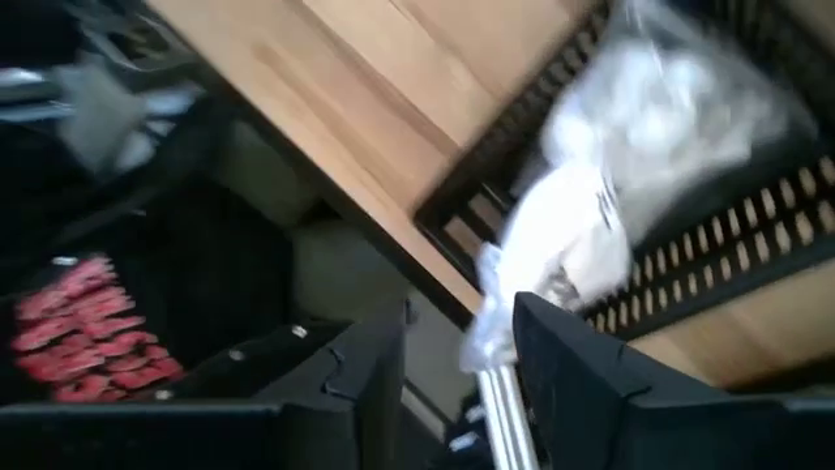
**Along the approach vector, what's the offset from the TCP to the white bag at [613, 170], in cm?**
5.3 cm

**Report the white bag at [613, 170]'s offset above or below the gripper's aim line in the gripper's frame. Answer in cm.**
up: 2.4 cm

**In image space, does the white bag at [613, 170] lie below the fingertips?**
no

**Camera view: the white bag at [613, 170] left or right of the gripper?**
right

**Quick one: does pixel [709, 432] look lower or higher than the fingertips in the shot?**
lower

